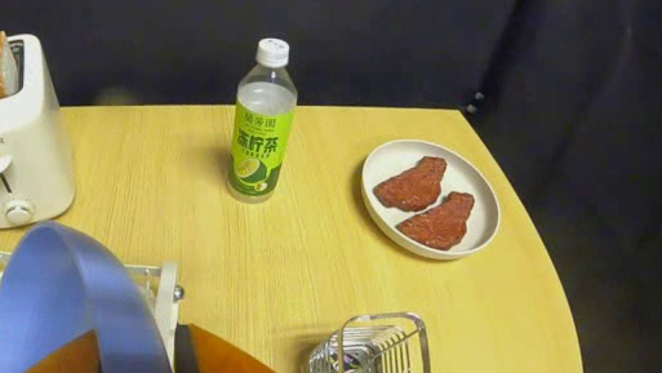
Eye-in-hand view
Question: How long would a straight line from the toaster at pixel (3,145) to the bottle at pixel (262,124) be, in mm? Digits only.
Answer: 245

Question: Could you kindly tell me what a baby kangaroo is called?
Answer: A joey

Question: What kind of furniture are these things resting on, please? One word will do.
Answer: Table

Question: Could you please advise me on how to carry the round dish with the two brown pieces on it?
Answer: Keep it level and move it slowly so the pieces don't slide off.

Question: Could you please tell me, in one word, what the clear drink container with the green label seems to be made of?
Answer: Plastic

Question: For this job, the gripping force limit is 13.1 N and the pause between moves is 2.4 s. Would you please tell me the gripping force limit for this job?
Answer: The gripping force limit is 13.1 N.

